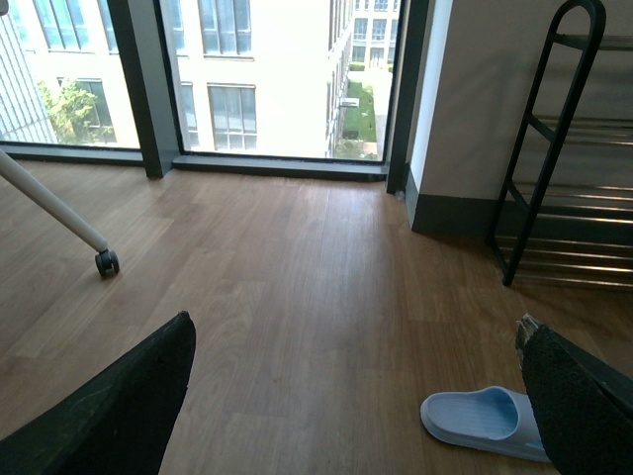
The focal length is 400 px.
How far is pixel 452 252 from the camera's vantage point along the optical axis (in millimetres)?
1000

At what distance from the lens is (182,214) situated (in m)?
1.18

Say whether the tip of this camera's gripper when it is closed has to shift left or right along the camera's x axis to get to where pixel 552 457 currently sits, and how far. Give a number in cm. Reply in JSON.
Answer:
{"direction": "right", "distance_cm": 4.3}

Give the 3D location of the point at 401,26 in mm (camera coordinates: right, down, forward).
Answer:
(277, -708, 1280)

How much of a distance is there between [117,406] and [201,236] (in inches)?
40.98

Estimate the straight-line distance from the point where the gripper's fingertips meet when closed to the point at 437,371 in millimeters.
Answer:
649

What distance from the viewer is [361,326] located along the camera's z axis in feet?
2.54

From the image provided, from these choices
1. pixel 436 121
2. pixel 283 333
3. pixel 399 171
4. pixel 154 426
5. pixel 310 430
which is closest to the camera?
pixel 154 426

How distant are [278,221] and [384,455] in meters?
0.72

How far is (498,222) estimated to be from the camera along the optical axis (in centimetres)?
105.4

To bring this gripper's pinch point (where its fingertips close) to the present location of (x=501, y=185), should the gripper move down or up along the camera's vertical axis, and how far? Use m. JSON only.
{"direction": "up", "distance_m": 0.168}

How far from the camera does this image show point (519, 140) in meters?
0.92

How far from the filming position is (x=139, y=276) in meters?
0.91

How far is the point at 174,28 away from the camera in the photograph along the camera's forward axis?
4.603 ft

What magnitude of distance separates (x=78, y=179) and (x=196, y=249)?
0.73m

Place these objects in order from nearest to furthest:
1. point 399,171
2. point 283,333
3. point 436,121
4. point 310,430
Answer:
point 310,430
point 283,333
point 436,121
point 399,171

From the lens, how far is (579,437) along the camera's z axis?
0.08 meters

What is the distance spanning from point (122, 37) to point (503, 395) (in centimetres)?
140.5

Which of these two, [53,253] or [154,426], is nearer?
[154,426]

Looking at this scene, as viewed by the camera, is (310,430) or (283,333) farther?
(283,333)

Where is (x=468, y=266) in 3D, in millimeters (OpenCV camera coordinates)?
(366, 57, 949)

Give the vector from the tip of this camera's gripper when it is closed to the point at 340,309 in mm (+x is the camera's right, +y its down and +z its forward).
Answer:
(41, 115, 716)

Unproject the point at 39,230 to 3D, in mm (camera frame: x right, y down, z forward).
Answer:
(-773, -36, 1090)

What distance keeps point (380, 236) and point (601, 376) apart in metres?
1.01

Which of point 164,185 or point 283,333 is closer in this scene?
point 283,333

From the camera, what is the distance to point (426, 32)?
1.05 m

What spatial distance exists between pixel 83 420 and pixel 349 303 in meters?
0.78
